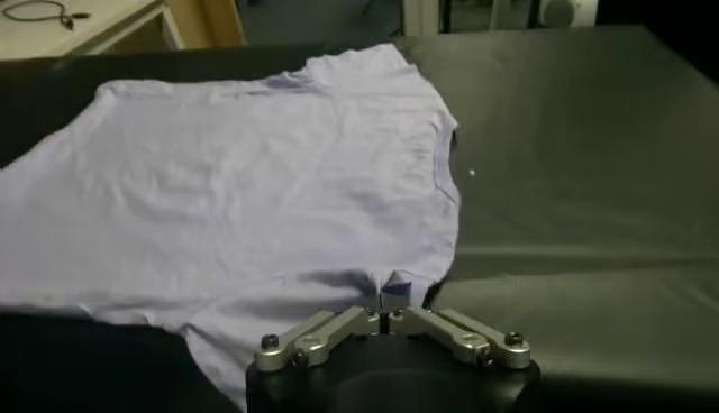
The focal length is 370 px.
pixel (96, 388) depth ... 0.28 m.
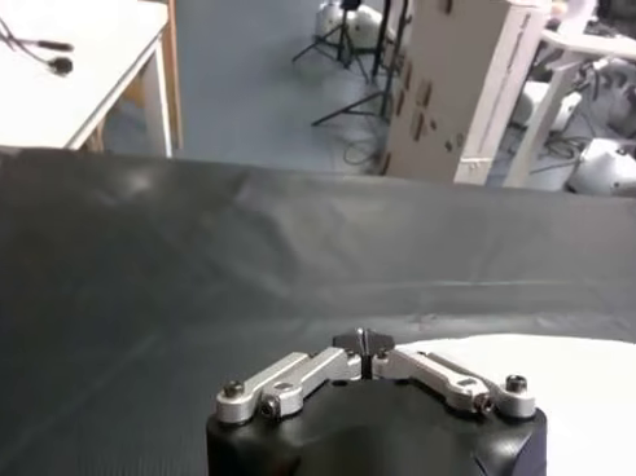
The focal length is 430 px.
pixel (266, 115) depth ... 2.32 m.
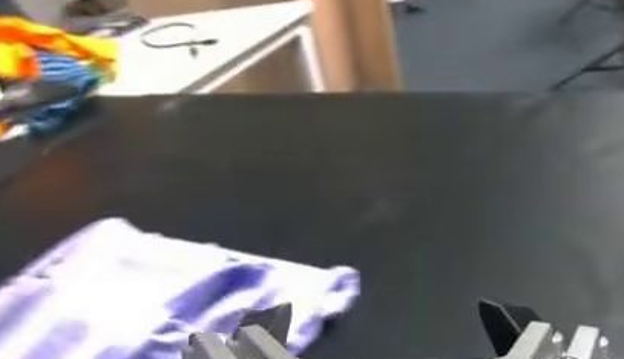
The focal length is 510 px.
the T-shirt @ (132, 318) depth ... 0.35 m.
